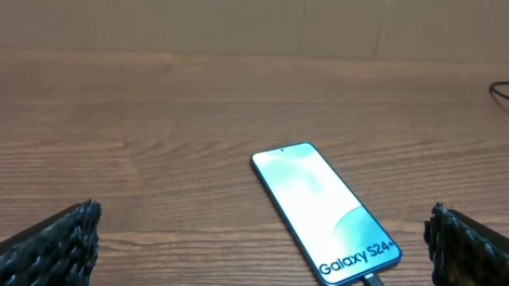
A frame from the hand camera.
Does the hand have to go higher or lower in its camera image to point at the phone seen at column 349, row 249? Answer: down
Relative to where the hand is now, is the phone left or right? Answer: right
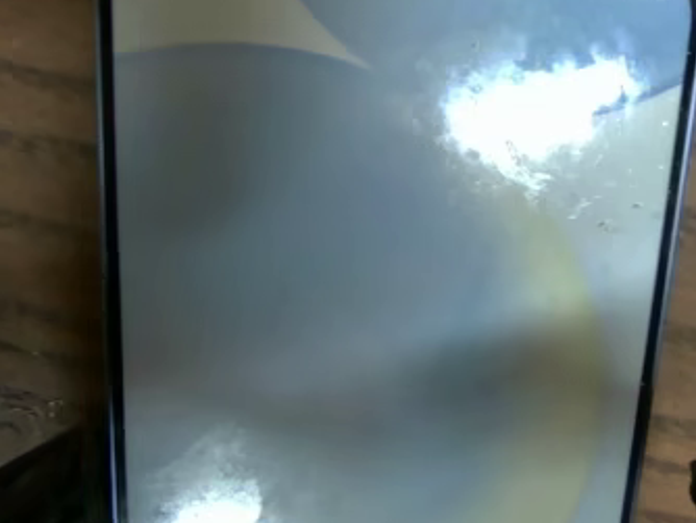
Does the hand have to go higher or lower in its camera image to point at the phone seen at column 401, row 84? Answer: up
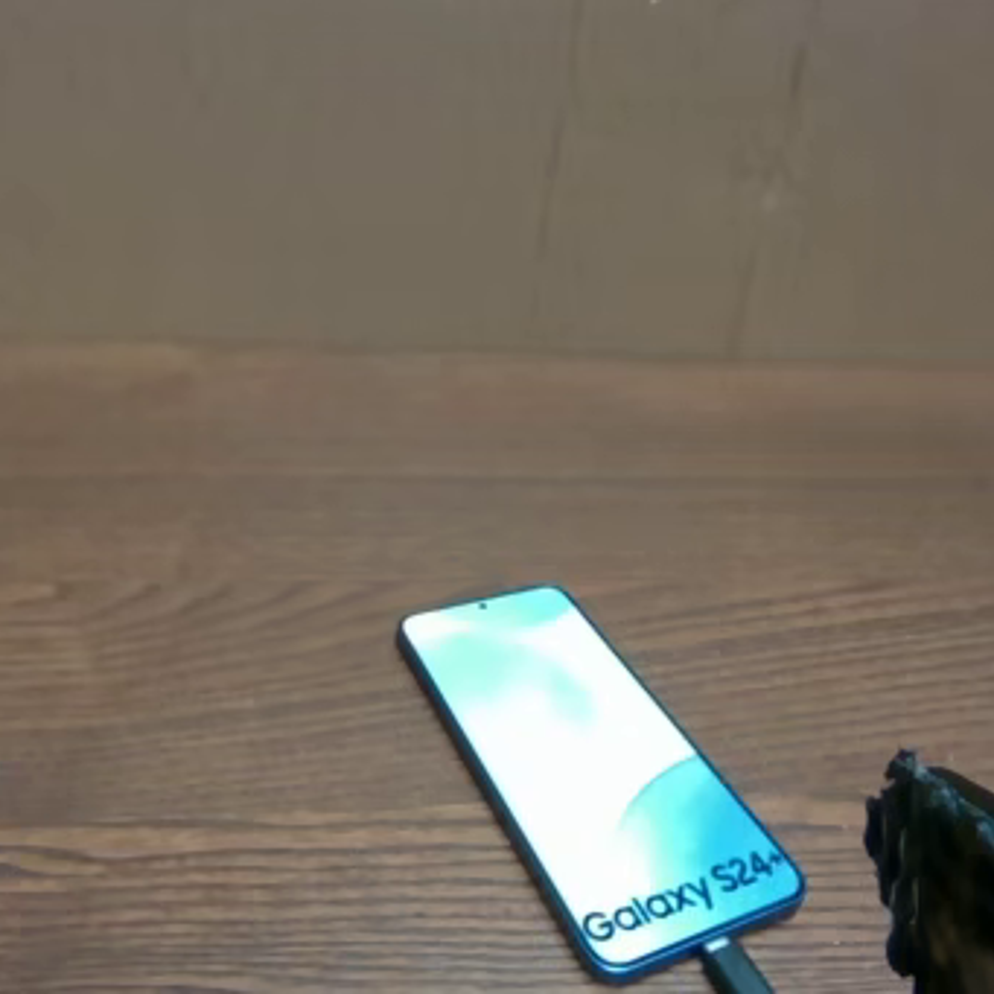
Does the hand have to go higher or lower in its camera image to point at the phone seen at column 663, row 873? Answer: down
